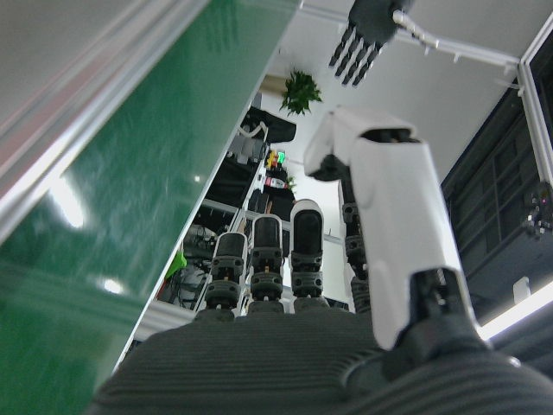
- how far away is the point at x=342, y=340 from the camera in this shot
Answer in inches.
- Looks like 3.9 inches.
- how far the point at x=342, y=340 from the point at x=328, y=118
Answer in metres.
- Around 0.094 metres.
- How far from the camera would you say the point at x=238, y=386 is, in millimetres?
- About 83 millimetres.
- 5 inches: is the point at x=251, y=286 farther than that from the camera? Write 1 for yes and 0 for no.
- 1
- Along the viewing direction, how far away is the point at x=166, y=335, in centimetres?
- The point at x=166, y=335 sits about 10.1 centimetres away.
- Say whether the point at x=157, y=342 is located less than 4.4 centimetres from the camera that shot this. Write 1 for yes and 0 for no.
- 0
